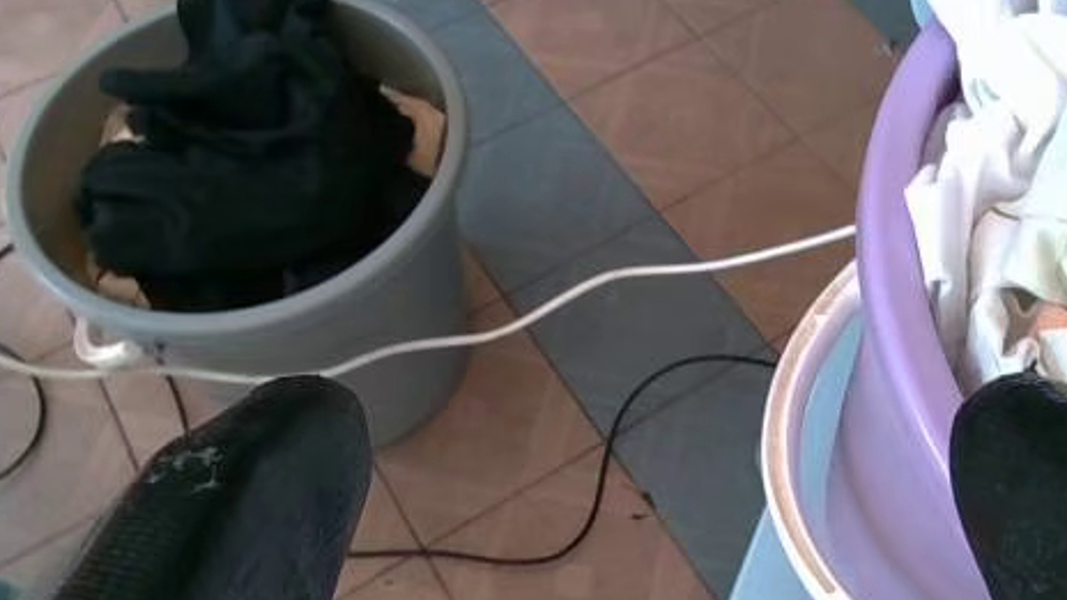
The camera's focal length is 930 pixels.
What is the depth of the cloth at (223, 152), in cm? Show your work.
Physical span ~ 20.5 cm
Endpoints: (88, 235), (354, 73)
Apparent span = sqrt((354 - 88)**2 + (235 - 73)**2) = 311 px
Distance from the camera = focal length * physical span / apparent span = 930 * 20.5 / 311 = 61.3 cm
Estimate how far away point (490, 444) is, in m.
0.894
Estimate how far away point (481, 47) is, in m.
1.086
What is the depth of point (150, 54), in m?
0.723
